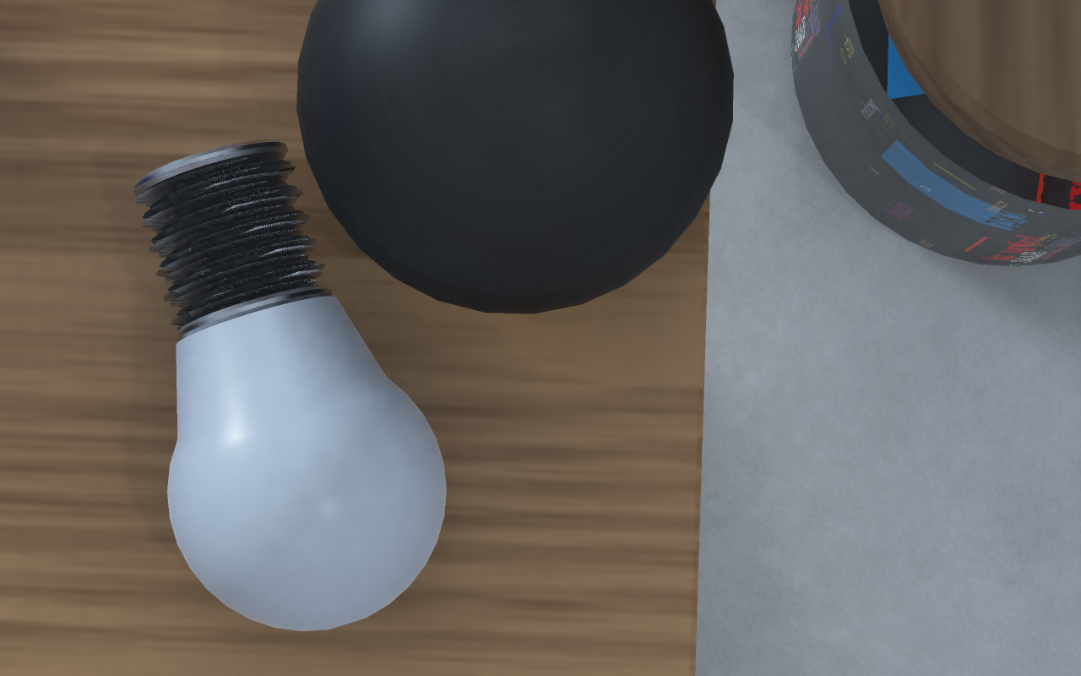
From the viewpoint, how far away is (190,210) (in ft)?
1.354

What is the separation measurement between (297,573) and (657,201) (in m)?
0.077

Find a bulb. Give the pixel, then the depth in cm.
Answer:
[281, 407], 40.1 cm

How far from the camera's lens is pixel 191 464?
1.327ft

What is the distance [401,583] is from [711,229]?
14.0 centimetres

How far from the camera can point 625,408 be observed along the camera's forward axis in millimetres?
441

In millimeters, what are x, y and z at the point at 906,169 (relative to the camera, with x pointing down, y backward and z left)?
(-29, -467, -64)

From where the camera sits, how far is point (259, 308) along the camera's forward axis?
0.408 m

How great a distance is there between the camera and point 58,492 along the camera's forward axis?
438 millimetres

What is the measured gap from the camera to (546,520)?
0.439 metres

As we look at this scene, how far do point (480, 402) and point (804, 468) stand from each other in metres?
0.102

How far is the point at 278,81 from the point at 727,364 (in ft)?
0.399

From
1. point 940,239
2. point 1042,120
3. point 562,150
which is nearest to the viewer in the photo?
point 562,150

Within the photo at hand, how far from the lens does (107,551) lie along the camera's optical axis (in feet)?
1.436

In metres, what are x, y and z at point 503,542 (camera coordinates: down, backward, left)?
(0.033, -0.439, 0.006)

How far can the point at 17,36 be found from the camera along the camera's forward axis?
0.444m

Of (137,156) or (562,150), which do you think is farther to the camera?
(137,156)

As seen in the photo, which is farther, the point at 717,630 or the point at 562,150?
the point at 717,630
